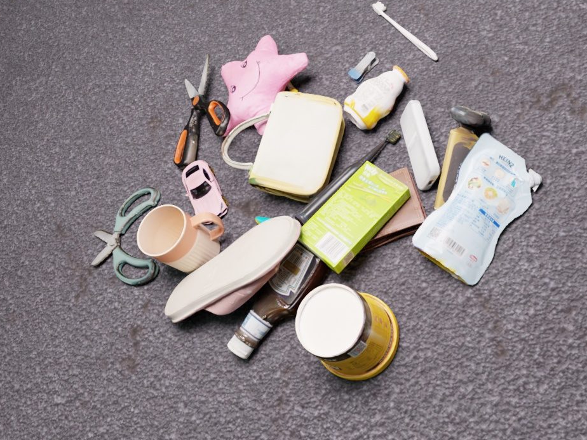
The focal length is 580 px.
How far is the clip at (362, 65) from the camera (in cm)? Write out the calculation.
Edge pixels: (375, 53), (350, 78)
Actual size across the view ≈ 5.9 cm
Apparent size = √((375 - 350)² + (78 - 53)²) = 35 px
Distance = focal length · actual size / apparent size = 580 · 5.9 / 35 = 97.8 cm
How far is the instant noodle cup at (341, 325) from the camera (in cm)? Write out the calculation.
Edge pixels: (295, 330), (398, 330)
Actual size across the view ≈ 13.5 cm
Apparent size = 398 - 295 = 103 px
Distance = focal length · actual size / apparent size = 580 · 13.5 / 103 = 76.0 cm
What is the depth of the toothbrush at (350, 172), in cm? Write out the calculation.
Edge pixels: (298, 220), (398, 132)
Actual size across the view ≈ 20.2 cm
Apparent size = √((398 - 298)² + (220 - 132)²) = 133 px
Distance = focal length · actual size / apparent size = 580 · 20.2 / 133 = 88.1 cm
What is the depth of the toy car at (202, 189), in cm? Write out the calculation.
Edge pixels: (195, 160), (221, 218)
Actual size across the view ≈ 10.6 cm
Apparent size = √((221 - 195)² + (218 - 160)²) = 64 px
Distance = focal length · actual size / apparent size = 580 · 10.6 / 64 = 96.1 cm
